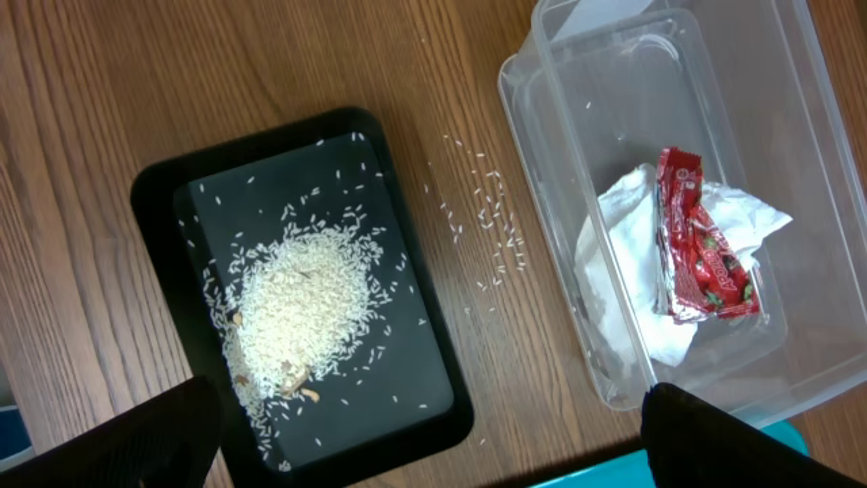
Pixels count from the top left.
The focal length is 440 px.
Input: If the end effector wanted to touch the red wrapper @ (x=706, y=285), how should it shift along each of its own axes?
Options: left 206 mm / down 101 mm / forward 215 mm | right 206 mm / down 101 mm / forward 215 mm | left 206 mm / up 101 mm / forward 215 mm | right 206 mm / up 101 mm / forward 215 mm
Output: right 206 mm / down 101 mm / forward 215 mm
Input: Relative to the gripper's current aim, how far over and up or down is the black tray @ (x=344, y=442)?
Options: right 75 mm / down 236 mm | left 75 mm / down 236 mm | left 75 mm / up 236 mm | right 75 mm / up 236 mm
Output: left 75 mm / down 236 mm
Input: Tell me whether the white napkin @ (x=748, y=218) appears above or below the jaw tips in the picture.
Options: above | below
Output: above
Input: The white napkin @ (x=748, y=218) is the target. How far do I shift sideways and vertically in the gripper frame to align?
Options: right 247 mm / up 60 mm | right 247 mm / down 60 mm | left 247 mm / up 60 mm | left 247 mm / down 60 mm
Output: right 247 mm / down 60 mm
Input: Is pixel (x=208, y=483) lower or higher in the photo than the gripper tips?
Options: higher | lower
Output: lower
